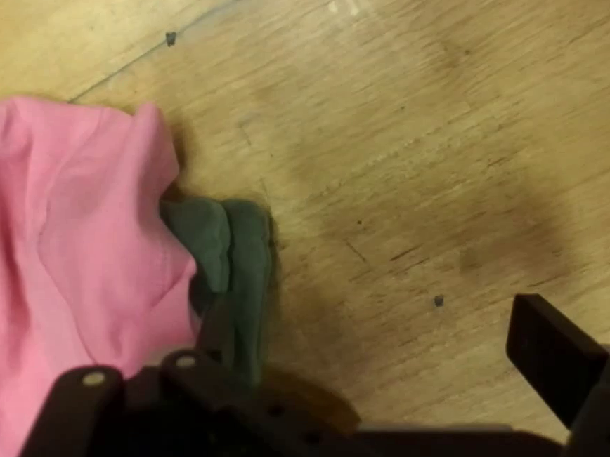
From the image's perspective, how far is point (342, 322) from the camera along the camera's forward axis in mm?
215

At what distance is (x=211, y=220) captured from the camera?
18.4 centimetres

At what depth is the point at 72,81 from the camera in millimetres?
203

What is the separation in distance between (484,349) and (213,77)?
15.3 centimetres

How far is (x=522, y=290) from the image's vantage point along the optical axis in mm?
205

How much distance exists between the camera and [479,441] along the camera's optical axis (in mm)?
94

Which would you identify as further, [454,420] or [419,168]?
[454,420]

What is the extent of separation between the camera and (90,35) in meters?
0.198

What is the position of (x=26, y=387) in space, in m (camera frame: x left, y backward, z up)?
(0.118, -0.211, -0.067)

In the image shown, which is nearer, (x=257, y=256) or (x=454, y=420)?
(x=257, y=256)

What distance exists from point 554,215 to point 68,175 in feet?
0.586

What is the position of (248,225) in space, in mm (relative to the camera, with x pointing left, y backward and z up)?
(21, -193, 1)

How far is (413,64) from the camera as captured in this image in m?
0.190

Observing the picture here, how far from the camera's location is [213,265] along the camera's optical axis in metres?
0.181

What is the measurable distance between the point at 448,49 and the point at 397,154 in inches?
1.59

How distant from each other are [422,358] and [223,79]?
13.8cm

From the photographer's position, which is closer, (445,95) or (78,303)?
(78,303)
